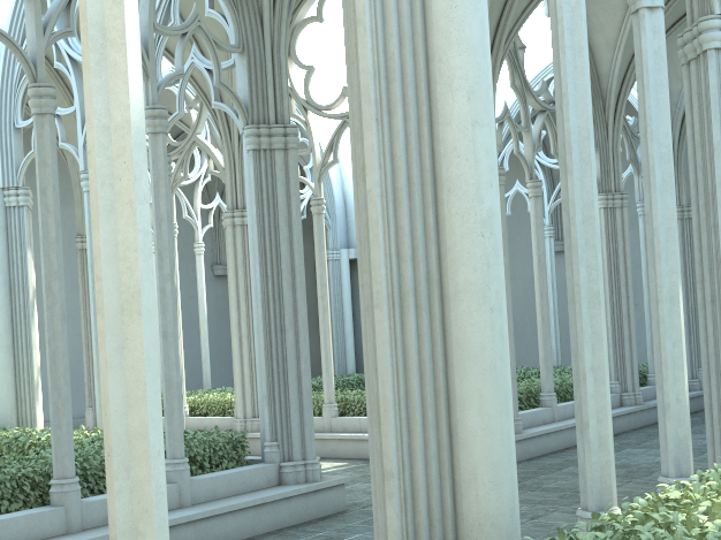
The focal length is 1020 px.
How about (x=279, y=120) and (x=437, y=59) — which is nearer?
(x=437, y=59)

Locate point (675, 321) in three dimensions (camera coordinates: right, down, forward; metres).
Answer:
(2.01, 0.34, 6.66)

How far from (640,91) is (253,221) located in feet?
15.6

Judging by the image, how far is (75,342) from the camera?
24.0 metres

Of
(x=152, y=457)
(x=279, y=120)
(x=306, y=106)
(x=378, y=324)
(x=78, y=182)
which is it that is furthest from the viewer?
(x=78, y=182)

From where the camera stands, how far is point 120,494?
2.85 m

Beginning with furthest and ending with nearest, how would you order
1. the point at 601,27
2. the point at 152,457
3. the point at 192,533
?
1. the point at 601,27
2. the point at 192,533
3. the point at 152,457

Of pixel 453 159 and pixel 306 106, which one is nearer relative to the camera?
pixel 453 159

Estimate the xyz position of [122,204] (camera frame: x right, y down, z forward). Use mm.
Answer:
(-684, -189, 2917)

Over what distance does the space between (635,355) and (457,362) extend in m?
14.7

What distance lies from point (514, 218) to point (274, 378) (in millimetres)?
18769

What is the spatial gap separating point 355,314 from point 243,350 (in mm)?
9655

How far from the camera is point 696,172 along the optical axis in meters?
8.26

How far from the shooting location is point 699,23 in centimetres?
796

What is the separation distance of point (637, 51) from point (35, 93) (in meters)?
4.72

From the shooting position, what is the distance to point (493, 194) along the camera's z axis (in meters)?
4.14

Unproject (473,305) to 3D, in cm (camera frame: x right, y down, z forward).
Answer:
(45, 14, 406)

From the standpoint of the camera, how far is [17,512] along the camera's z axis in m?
7.90

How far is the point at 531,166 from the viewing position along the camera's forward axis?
16.0 meters

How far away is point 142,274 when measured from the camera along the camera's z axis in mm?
2908

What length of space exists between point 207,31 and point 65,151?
991 cm

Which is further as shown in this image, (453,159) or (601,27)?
(601,27)

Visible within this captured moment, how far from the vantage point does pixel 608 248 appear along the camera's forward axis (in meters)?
18.1
